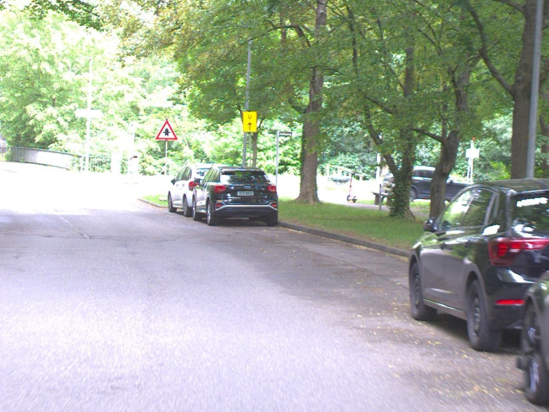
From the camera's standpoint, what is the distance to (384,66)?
3799 cm

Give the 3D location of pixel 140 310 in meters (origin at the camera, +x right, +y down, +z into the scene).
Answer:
(-1.46, 1.13, 15.89)

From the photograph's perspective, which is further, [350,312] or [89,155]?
[89,155]

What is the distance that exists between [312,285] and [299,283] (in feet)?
1.60

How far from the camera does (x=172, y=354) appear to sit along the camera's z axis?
12.0 meters

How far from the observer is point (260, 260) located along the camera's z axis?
24.0 m

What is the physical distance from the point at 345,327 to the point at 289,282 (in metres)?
5.31

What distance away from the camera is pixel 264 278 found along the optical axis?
20.4 metres

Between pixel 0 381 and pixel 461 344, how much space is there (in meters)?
4.42

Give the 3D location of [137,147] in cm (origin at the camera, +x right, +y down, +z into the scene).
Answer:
(-730, -308, 7729)

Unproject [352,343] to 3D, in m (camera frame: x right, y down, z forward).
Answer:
(0.69, 1.21, 12.91)

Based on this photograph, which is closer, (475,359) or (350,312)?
(475,359)

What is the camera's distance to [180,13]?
45897 millimetres

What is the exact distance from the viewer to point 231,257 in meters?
24.5

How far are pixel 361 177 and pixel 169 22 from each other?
26122 mm

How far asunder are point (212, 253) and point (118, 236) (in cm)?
642

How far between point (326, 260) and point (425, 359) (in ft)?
39.6

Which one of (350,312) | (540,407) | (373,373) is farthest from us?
(350,312)

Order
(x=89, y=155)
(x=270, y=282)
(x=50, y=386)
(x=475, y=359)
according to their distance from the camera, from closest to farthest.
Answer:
1. (x=50, y=386)
2. (x=475, y=359)
3. (x=270, y=282)
4. (x=89, y=155)

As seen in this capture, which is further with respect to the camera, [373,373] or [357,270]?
[357,270]

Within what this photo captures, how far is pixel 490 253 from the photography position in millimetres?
11921

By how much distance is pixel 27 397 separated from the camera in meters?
9.77

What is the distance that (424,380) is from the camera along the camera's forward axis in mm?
10695
